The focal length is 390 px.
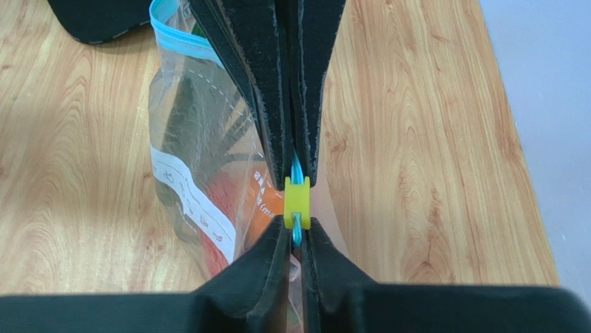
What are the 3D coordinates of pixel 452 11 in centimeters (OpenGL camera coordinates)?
(23.9, 23.5, -59.9)

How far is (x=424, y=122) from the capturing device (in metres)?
0.493

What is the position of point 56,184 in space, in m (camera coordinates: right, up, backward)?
(-0.237, -0.018, -0.383)

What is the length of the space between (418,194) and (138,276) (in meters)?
0.306

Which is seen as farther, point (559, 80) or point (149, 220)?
point (559, 80)

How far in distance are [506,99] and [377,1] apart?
0.230m

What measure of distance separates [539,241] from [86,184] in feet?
1.624

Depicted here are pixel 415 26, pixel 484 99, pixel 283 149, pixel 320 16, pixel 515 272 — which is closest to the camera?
pixel 320 16

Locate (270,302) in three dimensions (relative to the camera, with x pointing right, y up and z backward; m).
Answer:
(-0.005, -0.026, -0.074)

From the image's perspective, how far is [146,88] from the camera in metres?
0.451

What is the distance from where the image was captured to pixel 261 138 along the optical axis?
0.132m

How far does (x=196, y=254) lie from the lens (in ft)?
1.215

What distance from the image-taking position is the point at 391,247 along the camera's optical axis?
0.408 metres

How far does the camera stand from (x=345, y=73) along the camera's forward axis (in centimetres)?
50.8

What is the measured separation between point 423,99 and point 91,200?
1.335 feet

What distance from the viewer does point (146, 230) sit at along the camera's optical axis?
1.236 feet

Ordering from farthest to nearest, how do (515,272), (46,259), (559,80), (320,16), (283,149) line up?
(559,80), (515,272), (46,259), (283,149), (320,16)

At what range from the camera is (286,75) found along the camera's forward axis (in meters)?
0.110

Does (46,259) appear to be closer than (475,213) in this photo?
Yes

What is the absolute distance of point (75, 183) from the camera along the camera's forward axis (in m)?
0.387

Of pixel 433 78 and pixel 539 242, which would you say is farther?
pixel 433 78

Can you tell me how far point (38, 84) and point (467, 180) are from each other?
1.642 feet

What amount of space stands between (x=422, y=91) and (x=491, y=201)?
16.3 centimetres
